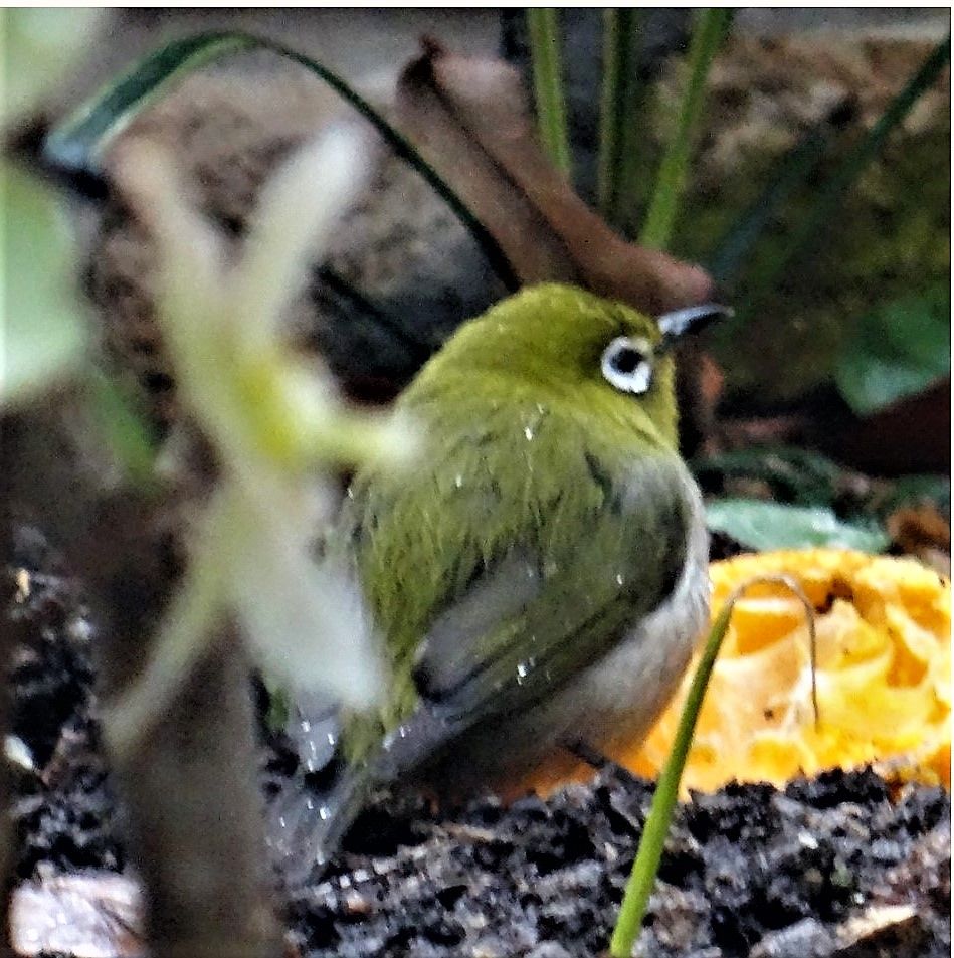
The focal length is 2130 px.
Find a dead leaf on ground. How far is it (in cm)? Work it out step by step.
Location: (527, 185)
Edge pixels: (406, 70), (662, 312)
Size in pixels = √((662 − 406)² + (312 − 70)²) = 352 px
Actual size ≈ 4.9 cm
Distance = focal length × actual size ÷ size in pixels = 2130 × 4.9 ÷ 352 = 29.7 cm
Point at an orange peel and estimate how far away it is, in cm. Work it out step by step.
Location: (852, 676)
Edge pixels: (617, 760), (949, 621)
Size in pixels = √((949 − 617)² + (760 − 621)²) = 360 px
Actual size ≈ 5.4 cm
Distance = focal length × actual size ÷ size in pixels = 2130 × 5.4 ÷ 360 = 31.9 cm
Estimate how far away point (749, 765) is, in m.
0.311
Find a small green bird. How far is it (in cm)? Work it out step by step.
Location: (522, 554)
Edge pixels: (313, 864), (626, 309)
Size in pixels = √((626 − 313)² + (864 − 309)²) = 637 px
Actual size ≈ 9.0 cm
Distance = focal length × actual size ÷ size in pixels = 2130 × 9.0 ÷ 637 = 30.1 cm
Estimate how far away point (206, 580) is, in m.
0.187
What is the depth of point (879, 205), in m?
0.364
